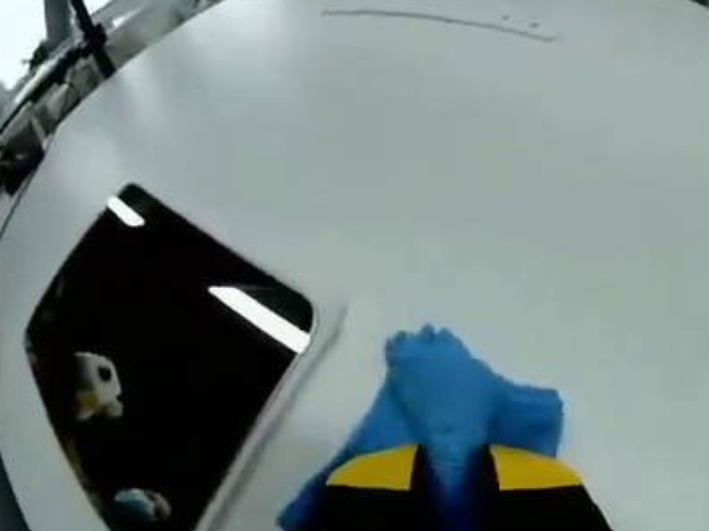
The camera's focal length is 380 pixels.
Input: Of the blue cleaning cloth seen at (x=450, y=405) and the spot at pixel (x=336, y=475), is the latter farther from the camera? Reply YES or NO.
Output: NO
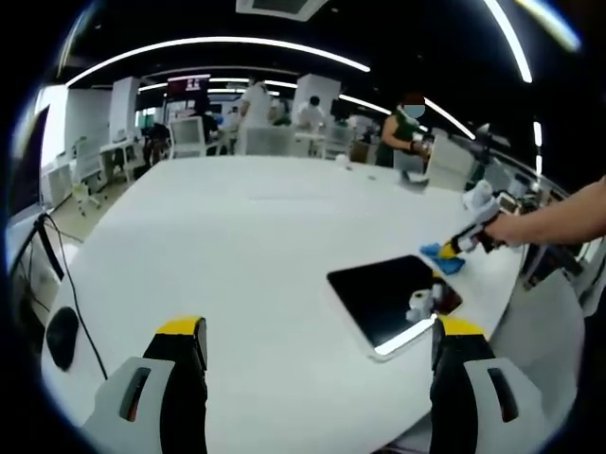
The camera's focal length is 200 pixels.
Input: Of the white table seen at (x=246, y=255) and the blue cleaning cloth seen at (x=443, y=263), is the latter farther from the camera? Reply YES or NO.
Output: YES
